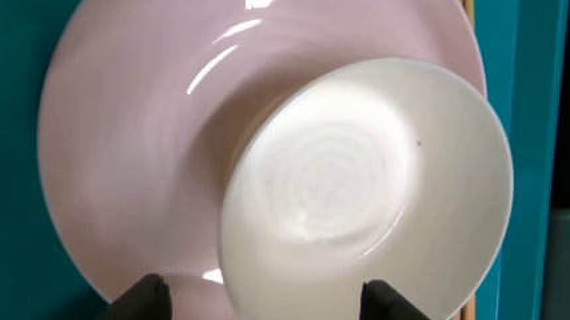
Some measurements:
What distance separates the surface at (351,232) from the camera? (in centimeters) 21.4
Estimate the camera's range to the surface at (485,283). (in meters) 0.256
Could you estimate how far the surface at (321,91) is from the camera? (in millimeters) 190
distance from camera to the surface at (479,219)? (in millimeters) 186
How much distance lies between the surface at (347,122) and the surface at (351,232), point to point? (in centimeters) 5.5
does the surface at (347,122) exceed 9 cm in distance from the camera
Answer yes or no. Yes
